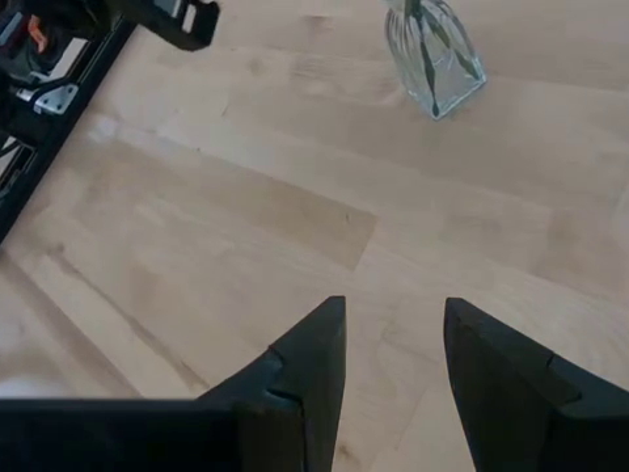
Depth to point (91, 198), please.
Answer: The estimated depth of point (91, 198) from the camera is 57.4 centimetres.
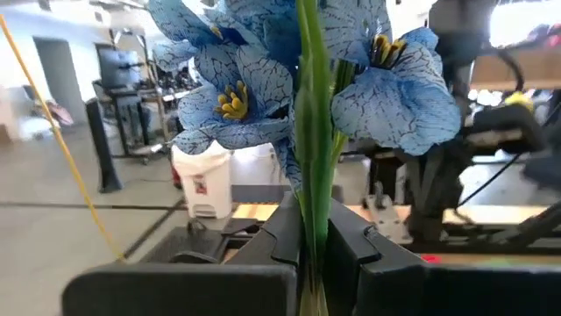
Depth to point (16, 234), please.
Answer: The estimated depth of point (16, 234) from the camera is 225.5 centimetres.
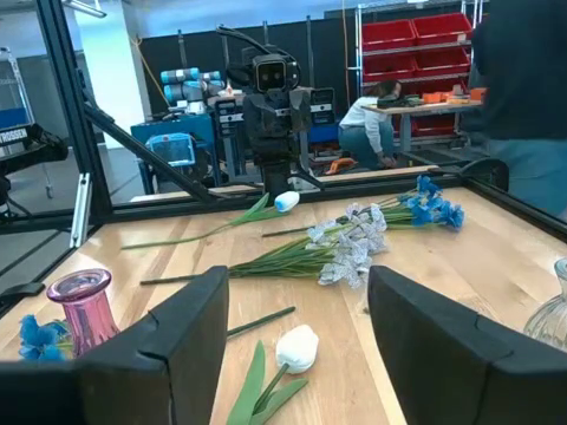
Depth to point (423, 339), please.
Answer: The estimated depth of point (423, 339) from the camera is 7.7 centimetres.
